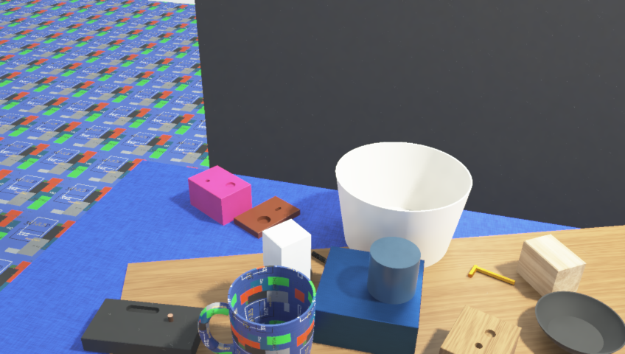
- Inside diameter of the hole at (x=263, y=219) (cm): 1.7
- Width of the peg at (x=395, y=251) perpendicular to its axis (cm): 4.8
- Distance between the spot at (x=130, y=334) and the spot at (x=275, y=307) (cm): 13.9
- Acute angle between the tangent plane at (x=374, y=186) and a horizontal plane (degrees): 81
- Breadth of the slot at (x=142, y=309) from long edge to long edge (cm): 0.9
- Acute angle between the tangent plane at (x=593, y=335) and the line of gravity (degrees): 90
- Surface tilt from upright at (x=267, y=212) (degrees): 88
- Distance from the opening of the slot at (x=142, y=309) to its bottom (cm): 0.5
